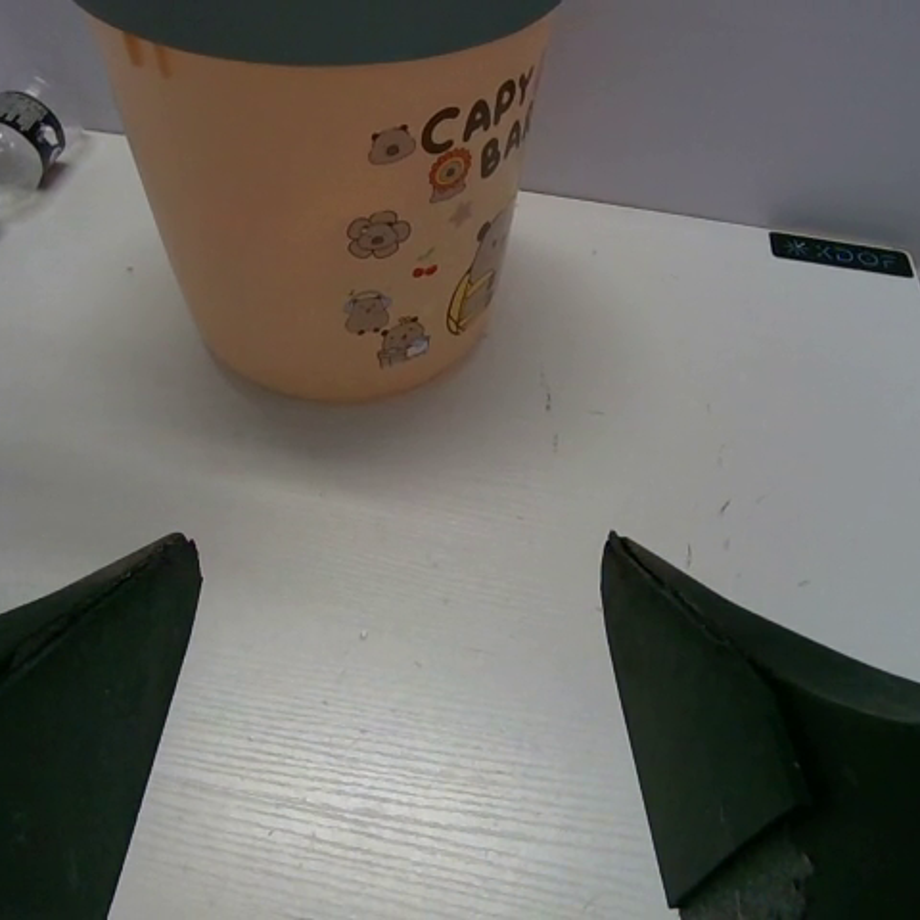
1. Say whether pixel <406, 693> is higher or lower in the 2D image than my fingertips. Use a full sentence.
In the 2D image, pixel <406, 693> appears lower than the fingertips.
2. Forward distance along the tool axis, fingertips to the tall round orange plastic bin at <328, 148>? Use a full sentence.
For the fingertips to be even with the tall round orange plastic bin at <328, 148>, the arm must advance 9.0 in.
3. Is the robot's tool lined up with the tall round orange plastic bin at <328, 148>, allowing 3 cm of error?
No
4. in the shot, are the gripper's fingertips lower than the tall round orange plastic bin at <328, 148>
Yes.
